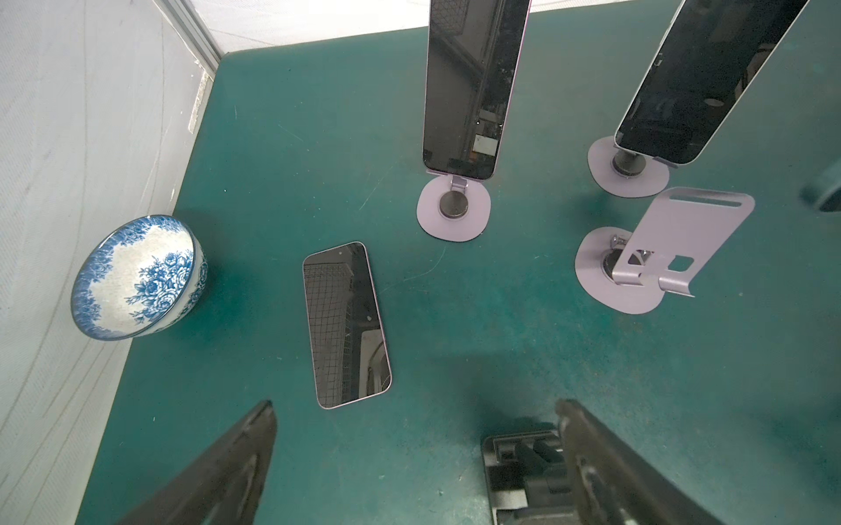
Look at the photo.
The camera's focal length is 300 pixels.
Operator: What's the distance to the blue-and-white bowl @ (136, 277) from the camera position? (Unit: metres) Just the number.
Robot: 0.320
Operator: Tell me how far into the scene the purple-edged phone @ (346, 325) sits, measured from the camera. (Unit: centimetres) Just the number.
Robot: 29.0
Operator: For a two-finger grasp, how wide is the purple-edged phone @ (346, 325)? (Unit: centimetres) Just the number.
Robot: 7.1
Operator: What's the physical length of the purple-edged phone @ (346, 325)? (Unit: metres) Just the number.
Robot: 0.149
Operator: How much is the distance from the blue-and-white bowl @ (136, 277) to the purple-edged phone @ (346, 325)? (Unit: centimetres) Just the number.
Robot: 24.1
